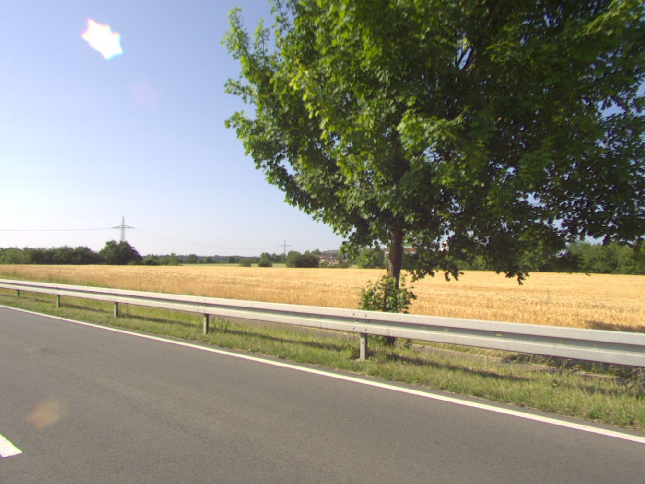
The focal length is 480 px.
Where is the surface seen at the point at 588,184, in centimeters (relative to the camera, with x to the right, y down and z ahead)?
(459, -96, 805)

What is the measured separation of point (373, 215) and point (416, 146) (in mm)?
3065

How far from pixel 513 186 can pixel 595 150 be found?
74.3 inches

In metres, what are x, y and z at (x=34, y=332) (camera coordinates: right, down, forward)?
(-5.97, 1.83, 10.25)

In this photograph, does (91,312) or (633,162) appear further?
(91,312)

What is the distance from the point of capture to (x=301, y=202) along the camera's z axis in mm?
9342

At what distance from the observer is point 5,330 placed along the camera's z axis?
35.0 feet

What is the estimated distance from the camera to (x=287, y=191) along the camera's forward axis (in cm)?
938

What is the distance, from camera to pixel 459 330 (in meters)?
15.3

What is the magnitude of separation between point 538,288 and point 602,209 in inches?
1127

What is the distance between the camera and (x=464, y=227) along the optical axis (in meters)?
9.04

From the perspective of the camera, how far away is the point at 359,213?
851cm

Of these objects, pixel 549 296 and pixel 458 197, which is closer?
pixel 458 197

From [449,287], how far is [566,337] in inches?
883

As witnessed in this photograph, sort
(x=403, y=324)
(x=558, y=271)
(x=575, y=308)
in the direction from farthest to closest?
(x=575, y=308), (x=403, y=324), (x=558, y=271)

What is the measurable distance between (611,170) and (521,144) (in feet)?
5.65

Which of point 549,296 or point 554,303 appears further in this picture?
point 549,296

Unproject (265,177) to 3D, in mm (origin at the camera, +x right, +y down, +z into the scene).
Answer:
(-1097, -1213, 9407)

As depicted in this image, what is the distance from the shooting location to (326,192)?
27.9 feet

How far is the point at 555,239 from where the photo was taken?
29.6 ft

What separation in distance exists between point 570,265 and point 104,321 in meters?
10.3

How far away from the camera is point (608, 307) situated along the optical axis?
20.0 m

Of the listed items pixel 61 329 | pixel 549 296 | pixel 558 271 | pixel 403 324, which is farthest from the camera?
pixel 549 296
